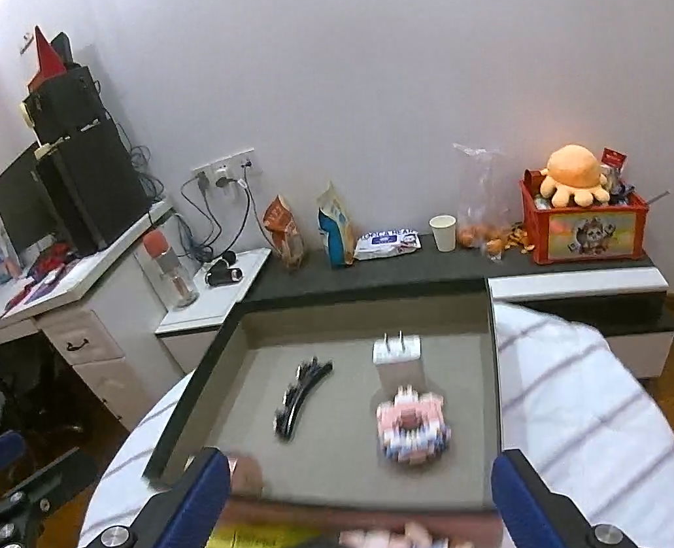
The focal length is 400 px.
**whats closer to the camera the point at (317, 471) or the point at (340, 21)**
The point at (317, 471).

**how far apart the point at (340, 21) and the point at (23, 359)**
1829 mm.

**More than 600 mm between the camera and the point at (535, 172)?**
Yes.

